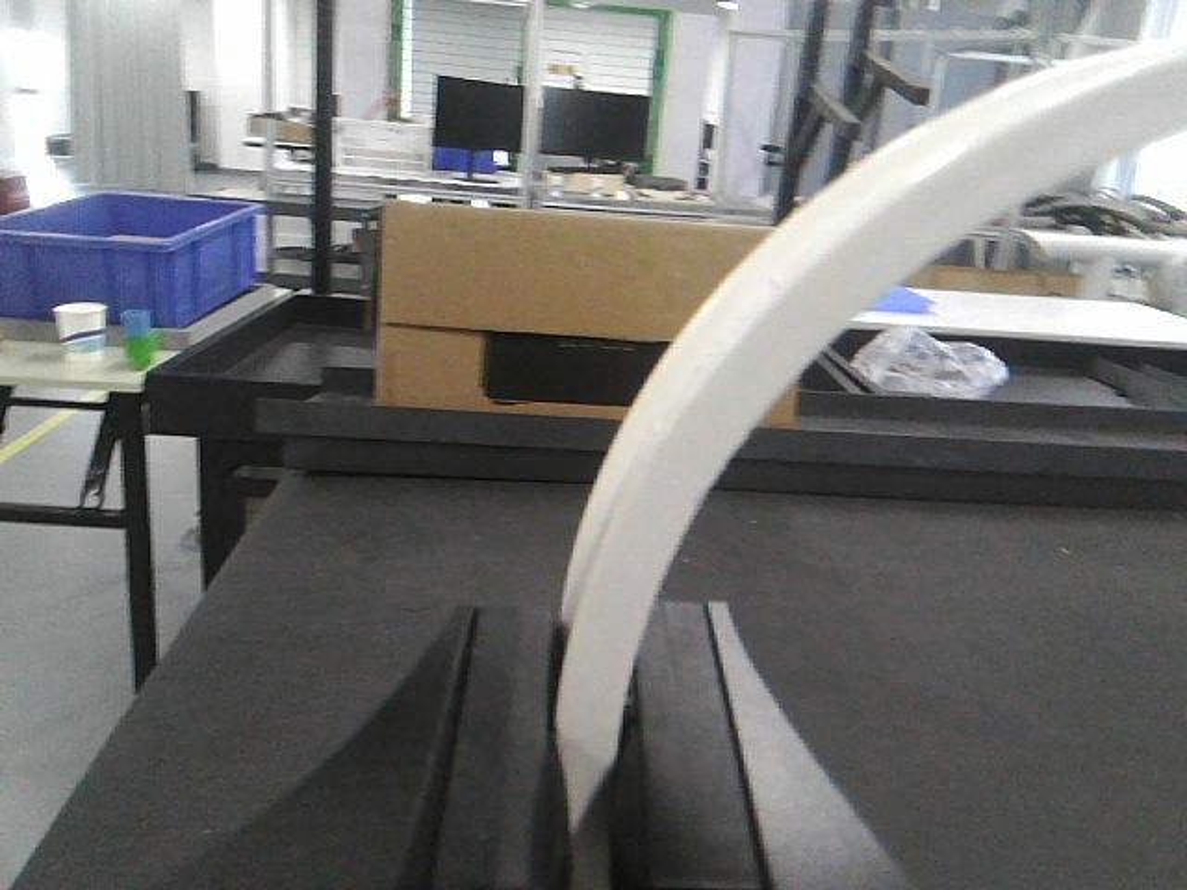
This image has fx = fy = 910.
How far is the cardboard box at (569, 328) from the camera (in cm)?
96.5
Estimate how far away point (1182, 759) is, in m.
0.626
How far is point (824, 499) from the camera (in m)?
1.002
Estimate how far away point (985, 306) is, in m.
2.368
